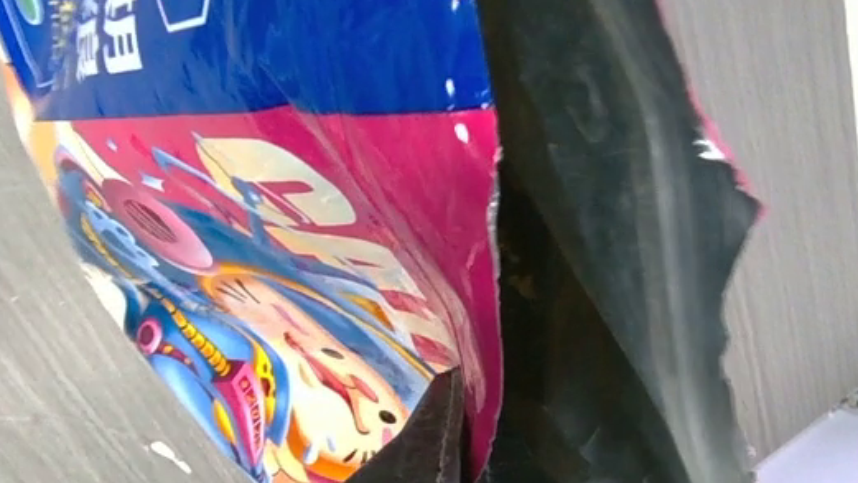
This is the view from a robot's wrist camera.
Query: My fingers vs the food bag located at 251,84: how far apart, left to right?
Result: 3.5 cm to the left
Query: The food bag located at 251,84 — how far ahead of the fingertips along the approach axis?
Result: roughly 2.2 cm
